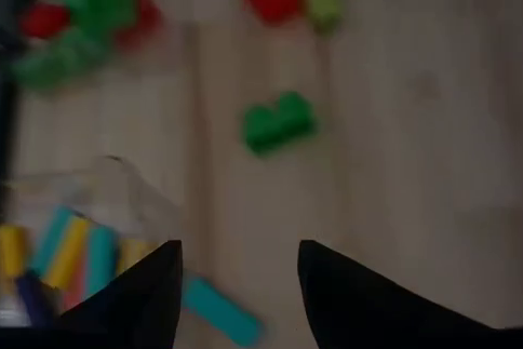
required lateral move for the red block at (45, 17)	Left
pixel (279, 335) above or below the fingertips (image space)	Below
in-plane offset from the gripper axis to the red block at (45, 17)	Left: 215 millimetres; up: 117 millimetres
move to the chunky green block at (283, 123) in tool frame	Right: 51 millimetres; up: 12 millimetres; forward: 213 millimetres
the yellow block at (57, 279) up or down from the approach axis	Down
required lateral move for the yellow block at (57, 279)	Left
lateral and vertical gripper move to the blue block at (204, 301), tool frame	Left: 18 millimetres; down: 136 millimetres
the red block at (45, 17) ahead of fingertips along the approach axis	373 millimetres
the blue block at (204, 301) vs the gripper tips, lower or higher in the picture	Lower
